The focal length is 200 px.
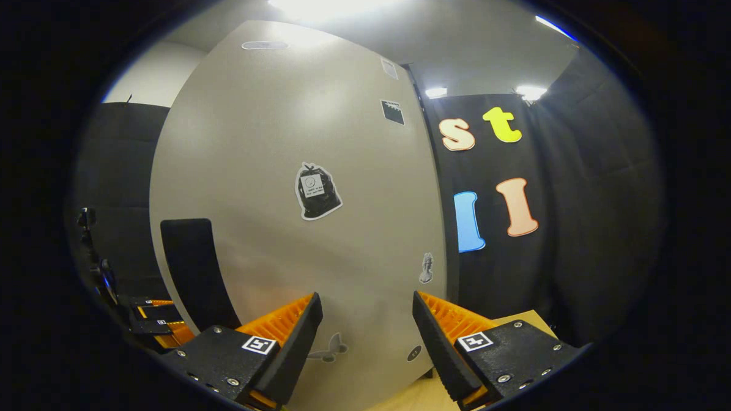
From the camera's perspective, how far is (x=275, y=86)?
14.0 cm

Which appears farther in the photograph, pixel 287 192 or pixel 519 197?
pixel 519 197

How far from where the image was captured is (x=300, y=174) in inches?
6.07

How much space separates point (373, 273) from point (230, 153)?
180mm

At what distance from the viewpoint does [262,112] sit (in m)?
0.132

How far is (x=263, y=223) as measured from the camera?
128mm

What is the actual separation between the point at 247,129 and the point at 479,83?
1572 millimetres

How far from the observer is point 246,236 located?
4.62 inches

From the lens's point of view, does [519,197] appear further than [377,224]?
Yes

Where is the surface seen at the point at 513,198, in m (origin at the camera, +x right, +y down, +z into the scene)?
(0.711, -0.040, 0.747)

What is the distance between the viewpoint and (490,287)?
0.690 meters

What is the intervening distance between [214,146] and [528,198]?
1.090 metres

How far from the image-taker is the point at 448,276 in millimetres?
290

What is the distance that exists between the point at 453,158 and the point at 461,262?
22.59 inches

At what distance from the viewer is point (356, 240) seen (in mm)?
184

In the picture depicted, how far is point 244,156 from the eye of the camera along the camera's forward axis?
0.122m

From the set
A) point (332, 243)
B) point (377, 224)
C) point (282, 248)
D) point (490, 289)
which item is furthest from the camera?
point (490, 289)

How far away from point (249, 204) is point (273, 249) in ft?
0.134

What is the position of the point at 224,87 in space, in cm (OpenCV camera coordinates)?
(-12.1, -11.6, 10.4)

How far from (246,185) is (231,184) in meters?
0.011

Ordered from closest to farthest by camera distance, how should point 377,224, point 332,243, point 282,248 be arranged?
point 282,248
point 332,243
point 377,224

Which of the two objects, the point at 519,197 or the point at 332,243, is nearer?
the point at 332,243

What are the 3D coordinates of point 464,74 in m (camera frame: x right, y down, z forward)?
(0.764, -1.151, 1.037)
